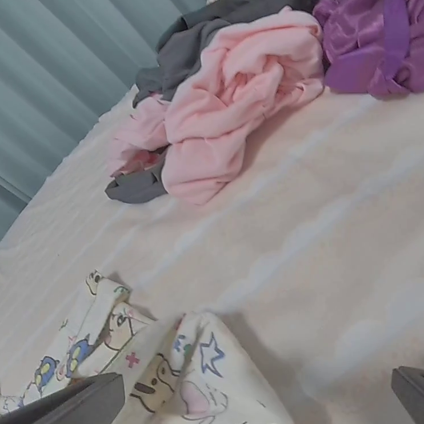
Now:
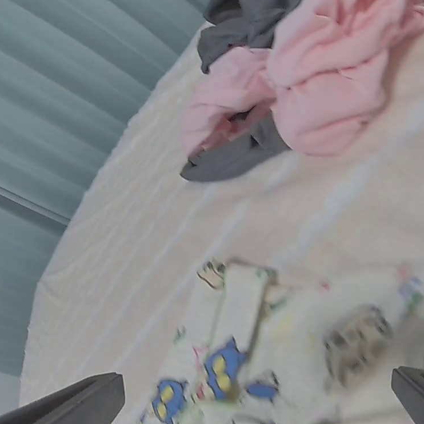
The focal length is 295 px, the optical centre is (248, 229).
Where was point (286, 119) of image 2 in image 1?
[165, 169]
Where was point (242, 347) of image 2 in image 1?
[91, 343]
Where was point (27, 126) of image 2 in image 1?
[6, 102]
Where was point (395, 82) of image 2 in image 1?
[258, 151]
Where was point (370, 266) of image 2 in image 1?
[179, 302]
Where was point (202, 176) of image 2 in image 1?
[119, 196]
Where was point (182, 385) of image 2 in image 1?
[55, 363]
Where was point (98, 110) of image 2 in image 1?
[75, 98]
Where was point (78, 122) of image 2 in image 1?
[54, 106]
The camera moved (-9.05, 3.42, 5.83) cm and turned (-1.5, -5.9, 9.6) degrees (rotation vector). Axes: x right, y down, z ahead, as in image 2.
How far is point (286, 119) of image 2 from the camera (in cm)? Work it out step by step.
Match in image 1: (165, 169)
Lens distortion: too large to triangulate
Depth ≈ 22.5 cm
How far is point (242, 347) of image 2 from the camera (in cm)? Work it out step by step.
Match in image 1: (91, 343)
Lens distortion: too large to triangulate
Depth ≈ 18.9 cm
